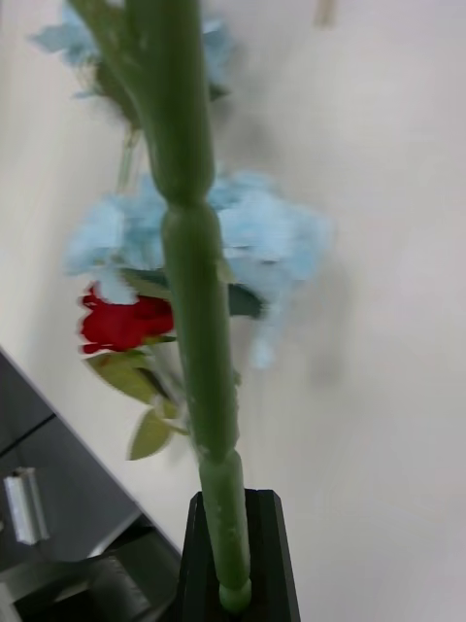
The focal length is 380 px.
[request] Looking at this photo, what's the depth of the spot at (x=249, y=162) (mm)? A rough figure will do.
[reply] 276
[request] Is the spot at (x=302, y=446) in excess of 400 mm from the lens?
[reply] No
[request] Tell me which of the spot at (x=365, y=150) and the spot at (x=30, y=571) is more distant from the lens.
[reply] spot at (x=30, y=571)
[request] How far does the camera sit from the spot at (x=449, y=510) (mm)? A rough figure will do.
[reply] 220
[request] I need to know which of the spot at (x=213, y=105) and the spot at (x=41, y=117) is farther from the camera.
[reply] spot at (x=41, y=117)
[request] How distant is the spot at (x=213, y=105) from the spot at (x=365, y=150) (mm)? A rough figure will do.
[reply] 128
